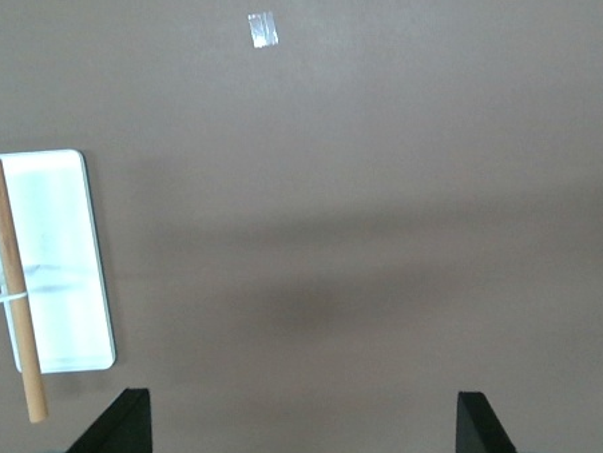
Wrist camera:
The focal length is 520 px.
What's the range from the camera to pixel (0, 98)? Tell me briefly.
It's 529mm away.
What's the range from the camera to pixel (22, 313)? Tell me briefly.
It's 467mm away.
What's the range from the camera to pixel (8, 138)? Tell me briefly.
It's 538mm away.
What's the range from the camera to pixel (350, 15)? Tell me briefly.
It's 490mm away.
